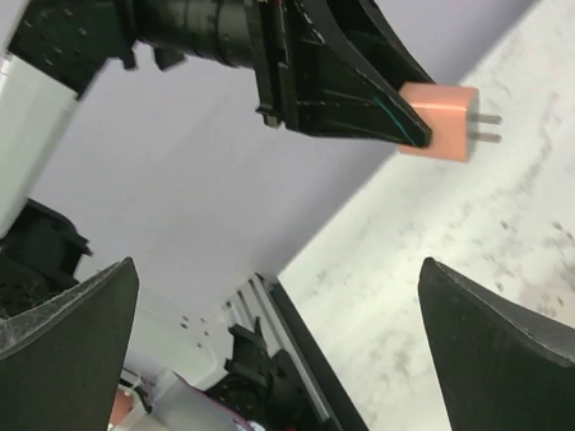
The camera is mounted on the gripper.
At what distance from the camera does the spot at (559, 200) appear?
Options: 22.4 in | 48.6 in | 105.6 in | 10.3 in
22.4 in
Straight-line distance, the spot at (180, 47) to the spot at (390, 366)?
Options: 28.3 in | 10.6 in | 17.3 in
17.3 in
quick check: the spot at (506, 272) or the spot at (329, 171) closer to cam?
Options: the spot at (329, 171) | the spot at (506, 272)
the spot at (506, 272)
